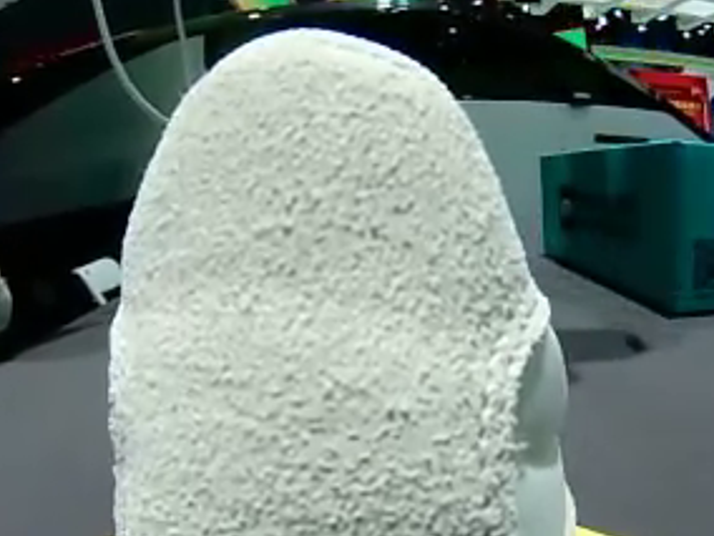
the spot at x=272, y=149 camera depth (meters): 0.06
the spot at x=539, y=91 distance from viewpoint (meters): 2.50
nearest to cam (the spot at x=526, y=147|the spot at x=619, y=31): spot at x=526, y=147
the spot at x=38, y=28 z-depth (meters): 2.84
the spot at x=541, y=288 camera range (meters): 0.52
the spot at x=707, y=106 z-depth (meters): 5.59
